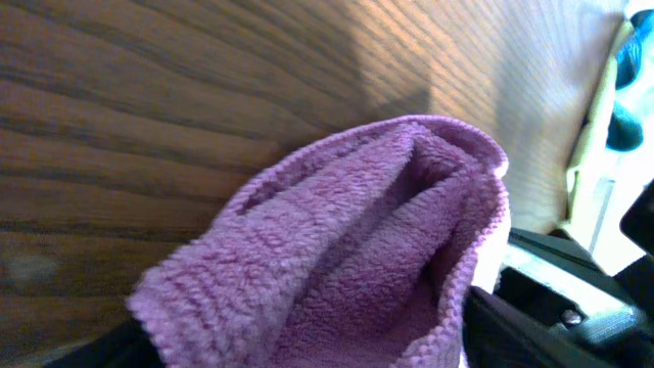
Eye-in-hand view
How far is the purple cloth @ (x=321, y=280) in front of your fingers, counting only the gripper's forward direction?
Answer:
0.008 m
